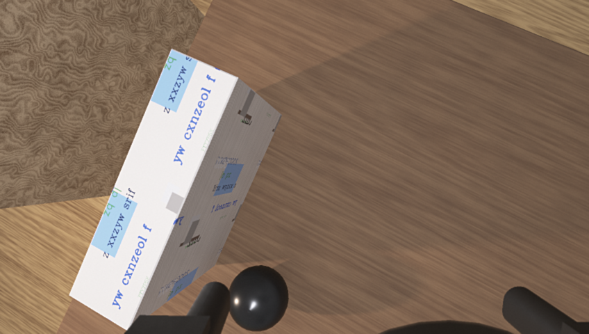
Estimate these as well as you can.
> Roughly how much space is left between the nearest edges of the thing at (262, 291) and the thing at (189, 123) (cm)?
approx. 3 centimeters
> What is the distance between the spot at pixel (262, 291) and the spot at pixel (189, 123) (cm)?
approx. 16 centimeters
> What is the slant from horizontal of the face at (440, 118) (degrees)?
approx. 0 degrees
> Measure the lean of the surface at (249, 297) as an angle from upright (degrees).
approx. 67 degrees
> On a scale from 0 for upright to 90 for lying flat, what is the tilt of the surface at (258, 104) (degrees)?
approx. 0 degrees
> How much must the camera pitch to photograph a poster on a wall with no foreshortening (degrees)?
approx. 81 degrees
